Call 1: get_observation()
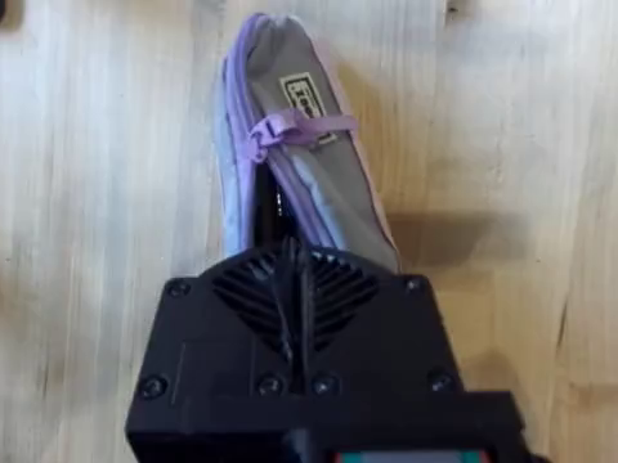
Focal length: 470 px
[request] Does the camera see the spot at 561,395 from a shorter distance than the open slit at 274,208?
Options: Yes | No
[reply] No
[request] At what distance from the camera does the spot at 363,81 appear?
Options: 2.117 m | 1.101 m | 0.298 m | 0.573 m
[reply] 0.298 m
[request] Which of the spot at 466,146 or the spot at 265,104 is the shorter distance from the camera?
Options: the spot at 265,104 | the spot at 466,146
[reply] the spot at 265,104
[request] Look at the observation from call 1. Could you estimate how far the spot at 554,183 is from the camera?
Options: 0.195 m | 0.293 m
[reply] 0.293 m
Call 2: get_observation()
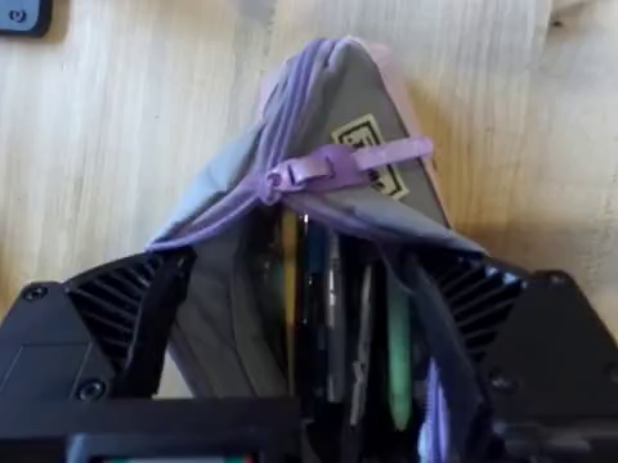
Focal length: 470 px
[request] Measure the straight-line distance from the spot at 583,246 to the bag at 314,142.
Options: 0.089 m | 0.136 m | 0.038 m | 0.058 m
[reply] 0.136 m
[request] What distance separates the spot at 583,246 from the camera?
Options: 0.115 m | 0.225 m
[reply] 0.225 m
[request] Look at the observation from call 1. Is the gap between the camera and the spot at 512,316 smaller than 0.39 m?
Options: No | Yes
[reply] Yes
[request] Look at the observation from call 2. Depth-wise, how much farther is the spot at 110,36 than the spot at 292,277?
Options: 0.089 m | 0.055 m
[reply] 0.055 m
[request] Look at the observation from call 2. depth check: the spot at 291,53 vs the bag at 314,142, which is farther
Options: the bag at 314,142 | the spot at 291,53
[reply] the spot at 291,53
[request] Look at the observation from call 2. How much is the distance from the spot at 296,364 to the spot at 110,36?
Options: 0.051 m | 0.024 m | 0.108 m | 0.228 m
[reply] 0.228 m
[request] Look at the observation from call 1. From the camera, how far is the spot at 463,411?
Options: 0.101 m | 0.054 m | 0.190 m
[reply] 0.101 m
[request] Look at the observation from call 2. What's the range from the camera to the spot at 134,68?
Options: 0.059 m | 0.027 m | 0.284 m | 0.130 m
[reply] 0.284 m
